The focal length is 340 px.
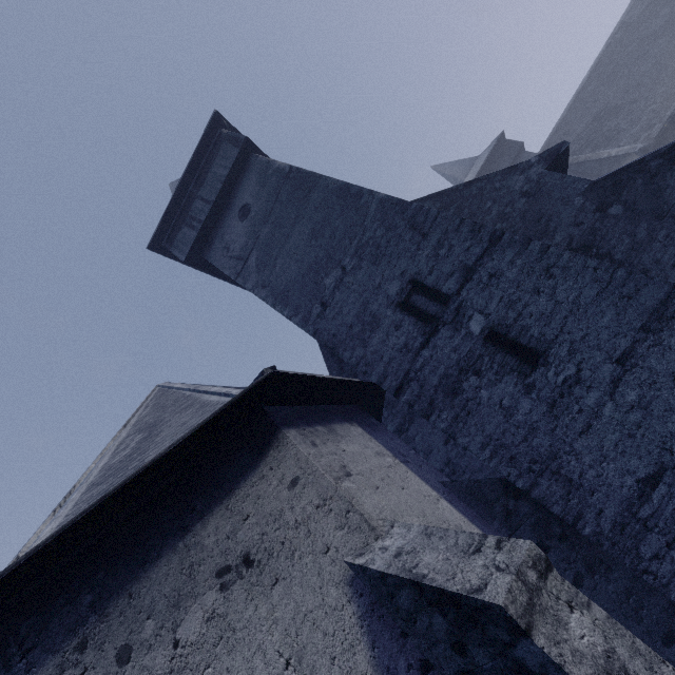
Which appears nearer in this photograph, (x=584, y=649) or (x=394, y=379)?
(x=584, y=649)

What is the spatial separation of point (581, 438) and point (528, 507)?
1402mm

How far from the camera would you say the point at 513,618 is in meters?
2.30

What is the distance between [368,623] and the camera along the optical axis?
3107 millimetres

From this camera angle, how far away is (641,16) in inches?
790

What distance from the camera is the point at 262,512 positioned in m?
3.84

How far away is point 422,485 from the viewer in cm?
523

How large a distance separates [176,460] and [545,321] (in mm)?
5418

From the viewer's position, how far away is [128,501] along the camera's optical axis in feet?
12.6

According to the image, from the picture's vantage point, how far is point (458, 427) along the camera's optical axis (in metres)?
5.45

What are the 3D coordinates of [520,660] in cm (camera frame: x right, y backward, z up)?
(128, -235, -225)

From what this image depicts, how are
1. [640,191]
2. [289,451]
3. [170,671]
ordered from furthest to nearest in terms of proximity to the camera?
[640,191]
[289,451]
[170,671]

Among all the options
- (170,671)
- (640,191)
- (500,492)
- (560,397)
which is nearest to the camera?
(170,671)

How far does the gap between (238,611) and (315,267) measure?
6045mm

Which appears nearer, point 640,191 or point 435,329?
point 435,329

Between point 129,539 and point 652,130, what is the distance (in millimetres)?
24471

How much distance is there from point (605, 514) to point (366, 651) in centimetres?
351

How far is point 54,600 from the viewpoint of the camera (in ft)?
11.3

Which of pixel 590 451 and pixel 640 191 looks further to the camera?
pixel 640 191

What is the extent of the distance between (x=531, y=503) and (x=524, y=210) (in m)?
6.18

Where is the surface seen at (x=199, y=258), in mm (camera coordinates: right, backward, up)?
(-4075, -9992, 2326)

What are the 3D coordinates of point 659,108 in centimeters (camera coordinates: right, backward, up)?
(1568, -1642, 1116)

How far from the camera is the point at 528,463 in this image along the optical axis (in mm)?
4867
